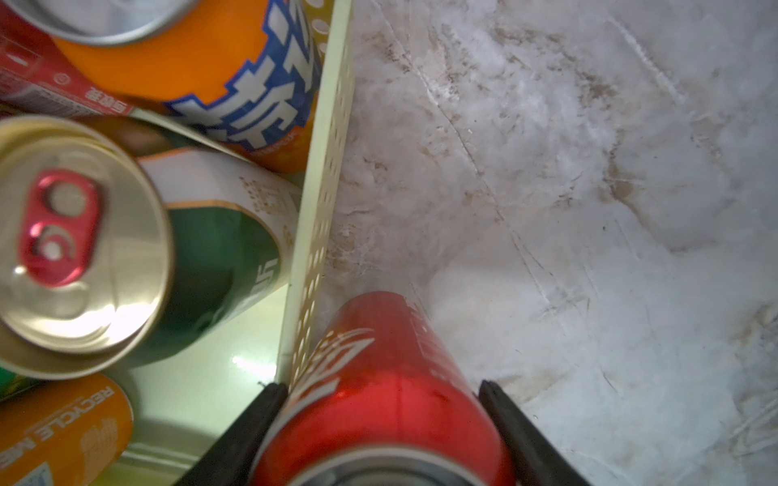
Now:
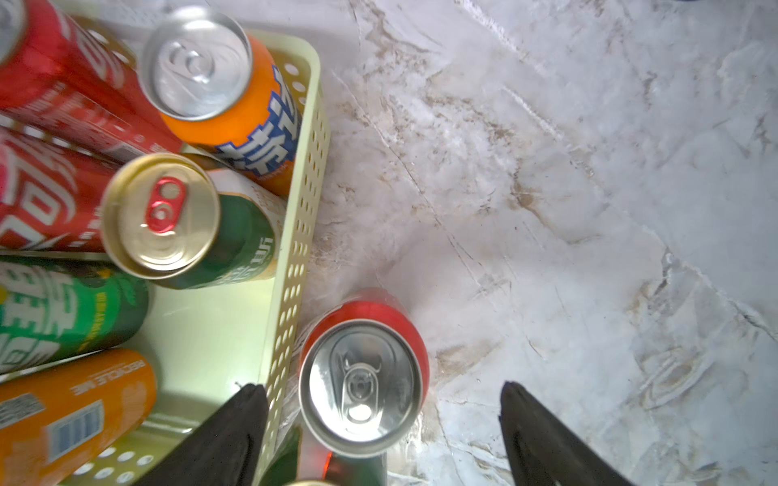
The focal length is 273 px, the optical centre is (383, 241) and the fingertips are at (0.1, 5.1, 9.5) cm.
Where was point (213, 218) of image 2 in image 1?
[160, 256]
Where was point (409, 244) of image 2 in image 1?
[459, 245]
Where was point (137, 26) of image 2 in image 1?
out of view
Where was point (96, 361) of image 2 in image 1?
[37, 404]
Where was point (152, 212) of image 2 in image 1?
[34, 244]
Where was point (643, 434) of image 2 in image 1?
[727, 482]
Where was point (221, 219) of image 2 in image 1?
[177, 256]
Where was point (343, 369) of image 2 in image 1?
out of view
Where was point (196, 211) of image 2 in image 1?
[126, 236]
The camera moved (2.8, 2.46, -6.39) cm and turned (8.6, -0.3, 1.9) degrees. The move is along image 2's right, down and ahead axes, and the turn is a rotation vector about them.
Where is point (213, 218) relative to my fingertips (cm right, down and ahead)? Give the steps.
Match in image 1: (160, 256)
Lens distortion: small
Corrected for the turn = (160, 256) rotated by (-8.6, 0.3, -1.9) degrees = (159, 305)
Parallax in y = 305 - 218 = 87 px
Pixels from centre = 305 - 241 = 64 px
Depth = (focal length * move down - pixels from centre * move ahead) / parallax = (273 * 2.46 - 64 * (-6.39)) / 87 = (671.58 - (-408.96)) / 87 = 1080.54 / 87 = 12.4 cm
Right of the camera = (x - centre x) * depth / focal length = (213 - 383) * 12.4 / 273 = -7.7 cm
Down from the camera = (y - centre y) * depth / focal length = (218 - 241) * 12.4 / 273 = -1.0 cm
From the fingertips = (right, down, depth) - fingertips = (-7.7, -1.0, 12.4) - (0.1, 5.1, 9.5) = (-7.8, -6.1, 2.9) cm
If I closed now, would that point be between the fingertips? no
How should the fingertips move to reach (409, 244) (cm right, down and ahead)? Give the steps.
Match in image 1: (459, 245)
Lens distortion: small
Corrected for the turn = (459, 245) rotated by (-8.6, 0.3, -1.9) degrees = (462, 284)
Parallax in x = 462 - 409 = 53 px
Pixels from centre = 462 - 383 = 79 px
Depth = (focal length * move right - pixels from centre * move ahead) / parallax = (273 * 2.8 - 79 * (-6.39)) / 53 = (764.4 - (-504.81)) / 53 = 1269.21 / 53 = 23.9 cm
Right of the camera = (x - centre x) * depth / focal length = (409 - 383) * 23.9 / 273 = 2.3 cm
Down from the camera = (y - centre y) * depth / focal length = (244 - 241) * 23.9 / 273 = 0.3 cm
From the fingertips = (right, down, depth) - fingertips = (2.3, 0.3, 23.9) - (0.1, 5.1, 9.5) = (2.2, -4.8, 14.4) cm
If I closed now, would that point be between the fingertips? no
